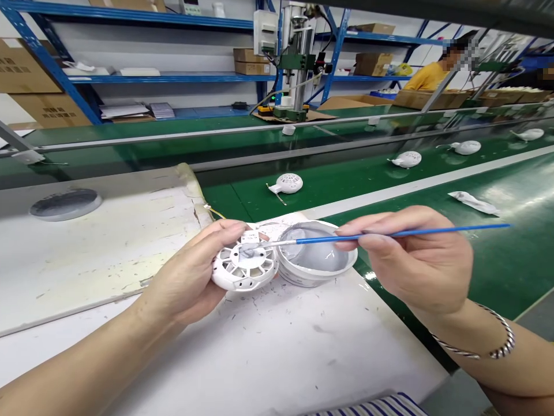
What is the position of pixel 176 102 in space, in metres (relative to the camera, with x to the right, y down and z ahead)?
(-1.118, -1.561, 1.996)

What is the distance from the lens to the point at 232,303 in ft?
0.808

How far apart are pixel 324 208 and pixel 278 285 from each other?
233 mm

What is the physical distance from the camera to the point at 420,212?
11.8 centimetres

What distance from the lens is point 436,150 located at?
75.3 centimetres

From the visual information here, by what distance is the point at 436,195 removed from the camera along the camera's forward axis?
470 mm

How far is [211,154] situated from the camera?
1.975 metres

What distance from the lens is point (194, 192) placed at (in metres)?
0.386

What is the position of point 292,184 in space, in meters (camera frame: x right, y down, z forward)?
(0.037, -0.072, 0.429)

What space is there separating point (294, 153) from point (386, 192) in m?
0.353

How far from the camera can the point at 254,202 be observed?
0.429 metres

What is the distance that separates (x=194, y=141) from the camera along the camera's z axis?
184.6 cm

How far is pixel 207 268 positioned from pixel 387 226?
0.133 meters

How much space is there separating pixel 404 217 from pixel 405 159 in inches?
23.58

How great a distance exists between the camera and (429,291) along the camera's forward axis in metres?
0.118

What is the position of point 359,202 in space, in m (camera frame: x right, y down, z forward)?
(0.194, -0.016, 0.432)

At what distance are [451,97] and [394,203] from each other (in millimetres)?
1522
